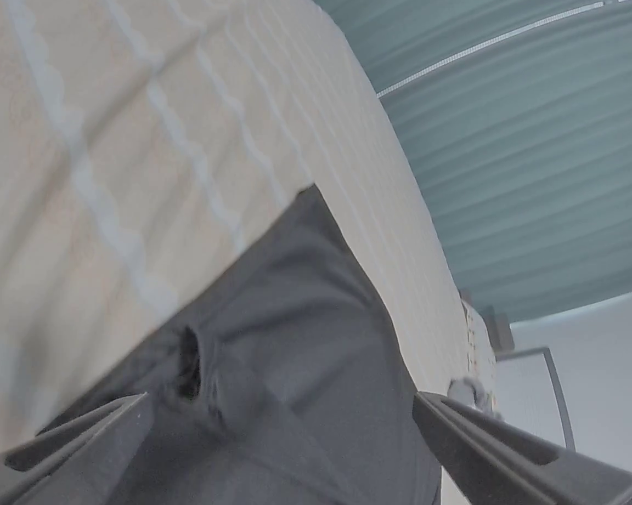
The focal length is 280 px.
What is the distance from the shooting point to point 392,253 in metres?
0.525

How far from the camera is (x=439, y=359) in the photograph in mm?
670

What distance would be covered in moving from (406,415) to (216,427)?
0.338 meters

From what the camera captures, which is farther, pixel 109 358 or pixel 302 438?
pixel 302 438

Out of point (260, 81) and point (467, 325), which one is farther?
point (467, 325)

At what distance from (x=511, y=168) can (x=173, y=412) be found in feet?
5.949

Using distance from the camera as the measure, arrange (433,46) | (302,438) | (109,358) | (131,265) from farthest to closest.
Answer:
1. (433,46)
2. (302,438)
3. (131,265)
4. (109,358)

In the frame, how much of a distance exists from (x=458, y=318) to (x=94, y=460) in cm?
138.4

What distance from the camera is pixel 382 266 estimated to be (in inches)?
17.74

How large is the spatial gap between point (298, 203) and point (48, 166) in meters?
0.203

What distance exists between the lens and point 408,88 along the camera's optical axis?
1397mm

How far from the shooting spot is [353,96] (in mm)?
709

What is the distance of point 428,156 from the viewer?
153.5cm

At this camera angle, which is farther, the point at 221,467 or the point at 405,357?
the point at 405,357

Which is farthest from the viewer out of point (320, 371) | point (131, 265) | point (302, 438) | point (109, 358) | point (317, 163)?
point (317, 163)

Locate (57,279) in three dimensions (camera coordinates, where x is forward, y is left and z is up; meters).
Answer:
(0.091, 0.108, -0.011)

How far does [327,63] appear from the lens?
23.87 inches

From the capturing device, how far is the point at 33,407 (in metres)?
0.068

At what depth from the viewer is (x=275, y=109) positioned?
0.299 metres

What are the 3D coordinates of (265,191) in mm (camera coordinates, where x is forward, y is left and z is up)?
(239, 43, 53)

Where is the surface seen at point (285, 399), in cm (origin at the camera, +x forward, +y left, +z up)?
(17.6, 1.9, -9.9)

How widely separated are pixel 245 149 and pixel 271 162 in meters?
0.035

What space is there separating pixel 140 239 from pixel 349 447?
9.50 inches
